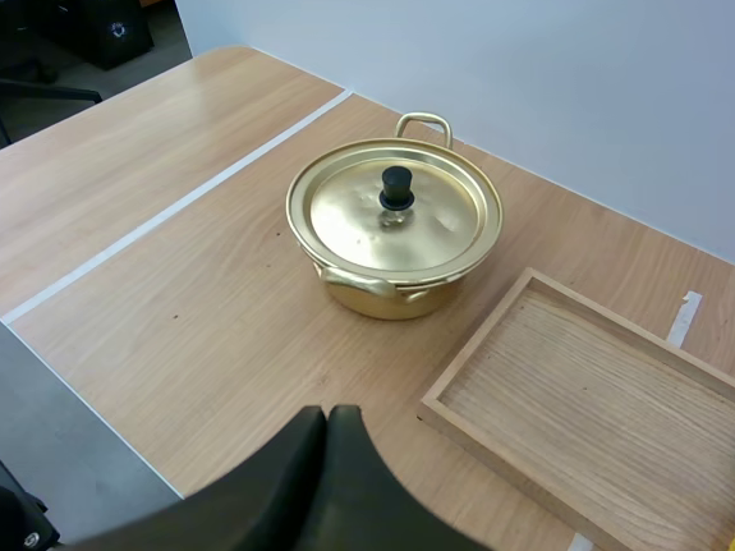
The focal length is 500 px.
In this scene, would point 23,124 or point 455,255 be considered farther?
point 23,124

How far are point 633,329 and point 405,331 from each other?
7.03 inches

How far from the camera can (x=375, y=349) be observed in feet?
1.292

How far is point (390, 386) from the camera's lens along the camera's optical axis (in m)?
0.372

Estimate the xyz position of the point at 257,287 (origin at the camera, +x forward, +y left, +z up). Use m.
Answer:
(0.434, 0.095, -0.010)

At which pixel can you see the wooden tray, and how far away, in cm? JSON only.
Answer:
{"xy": [600, 390], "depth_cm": 36.0}

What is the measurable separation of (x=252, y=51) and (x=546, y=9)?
1.399 ft

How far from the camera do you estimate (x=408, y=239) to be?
14.55 inches

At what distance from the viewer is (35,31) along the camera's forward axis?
2.304 meters

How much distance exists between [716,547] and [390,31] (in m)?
0.538

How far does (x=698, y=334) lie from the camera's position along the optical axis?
1.318ft

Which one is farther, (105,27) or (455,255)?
(105,27)

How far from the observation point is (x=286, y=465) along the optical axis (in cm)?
8.1

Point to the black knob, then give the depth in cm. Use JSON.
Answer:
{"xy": [395, 187], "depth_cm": 37.3}

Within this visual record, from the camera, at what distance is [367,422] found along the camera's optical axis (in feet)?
1.161

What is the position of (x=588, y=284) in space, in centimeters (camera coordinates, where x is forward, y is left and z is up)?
(43.7, -19.9, -0.8)

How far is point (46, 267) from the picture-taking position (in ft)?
1.471

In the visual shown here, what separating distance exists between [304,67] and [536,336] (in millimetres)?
479

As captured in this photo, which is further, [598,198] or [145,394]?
[598,198]
